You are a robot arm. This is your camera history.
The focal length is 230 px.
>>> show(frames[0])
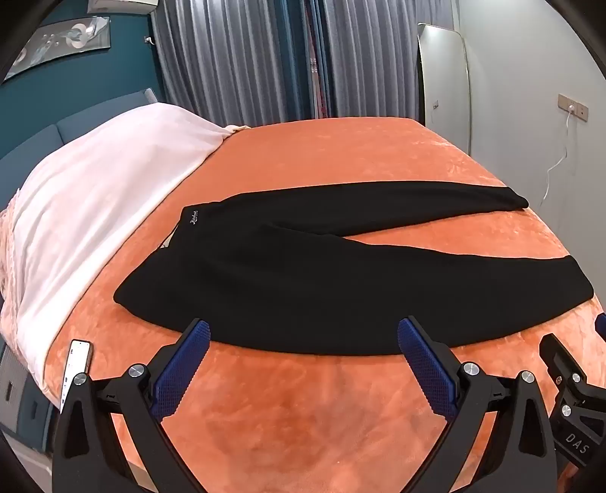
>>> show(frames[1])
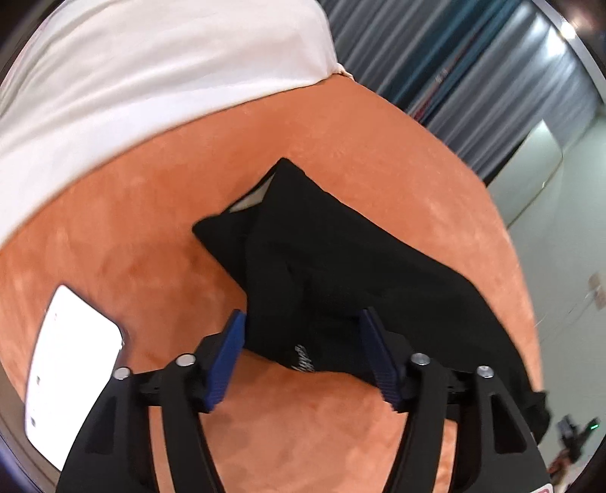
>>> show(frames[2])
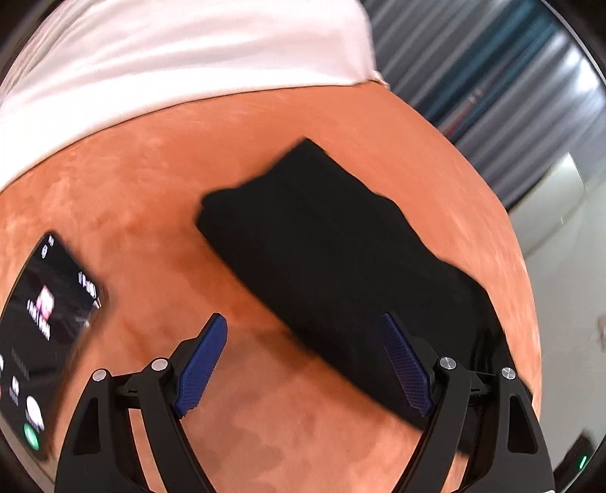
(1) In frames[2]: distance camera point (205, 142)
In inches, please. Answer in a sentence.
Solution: Relative to the camera, point (205, 142) sits at a depth of 8.6 inches.
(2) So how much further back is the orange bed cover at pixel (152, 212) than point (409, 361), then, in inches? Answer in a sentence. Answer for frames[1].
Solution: Relative to point (409, 361), the orange bed cover at pixel (152, 212) is further back by 4.1 inches.
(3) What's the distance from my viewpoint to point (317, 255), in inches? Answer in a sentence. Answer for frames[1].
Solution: The distance from the camera to point (317, 255) is 8.4 inches.
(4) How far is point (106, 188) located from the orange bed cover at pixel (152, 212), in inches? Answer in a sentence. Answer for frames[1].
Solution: The straight-line distance between point (106, 188) and the orange bed cover at pixel (152, 212) is 2.5 inches.
